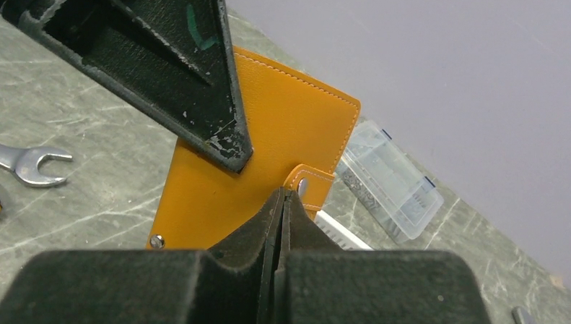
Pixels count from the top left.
What distance is point (224, 187) from the camera at? Tell me briefly.
Somewhere near 13.9 centimeters.

How far would I have to move to get from point (136, 218) to point (481, 30) in a straight line? Tell me briefly.
approx 56.8 centimeters

how far away is point (424, 265) from the camera in this shot
Answer in a sentence.
I'd say 3.2 centimeters.

Point (481, 30) and point (21, 69): which is further from the camera? Answer in a sentence.
I think point (481, 30).

Which object has the greater depth, point (93, 101) or point (373, 51)? Answer in a sentence.
That's point (373, 51).

Work out how far point (136, 218) is from the camera's viewpoint. Answer in a sentence.
I'd estimate 35.1 centimeters.

